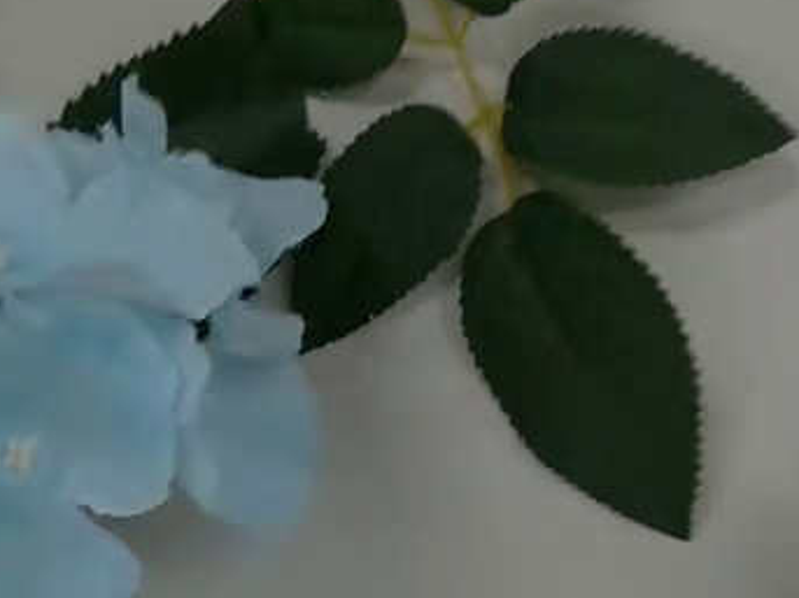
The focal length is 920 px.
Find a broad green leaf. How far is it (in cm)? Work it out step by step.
Position in the image: (583, 350)
Edge pixels: (500, 216), (691, 525)
Size in the image = √((691 − 500)² + (525 − 216)²) = 363 px
Physical size ≈ 7.6 cm
Depth = focal length × physical size / size in the image = 920 × 7.6 / 363 = 19.3 cm
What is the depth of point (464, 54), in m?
0.20
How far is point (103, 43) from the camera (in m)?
0.22
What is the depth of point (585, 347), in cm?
19.2
